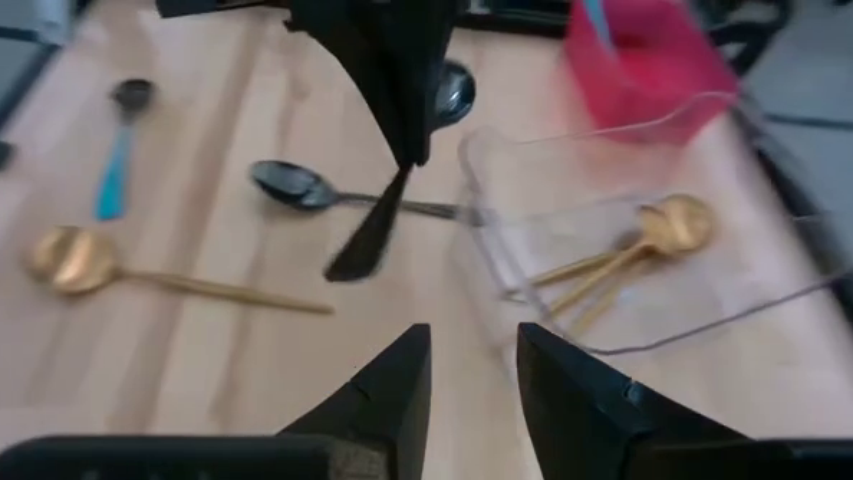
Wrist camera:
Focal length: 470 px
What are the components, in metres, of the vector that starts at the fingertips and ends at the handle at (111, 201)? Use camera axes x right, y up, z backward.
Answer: -0.255, 0.064, -0.248
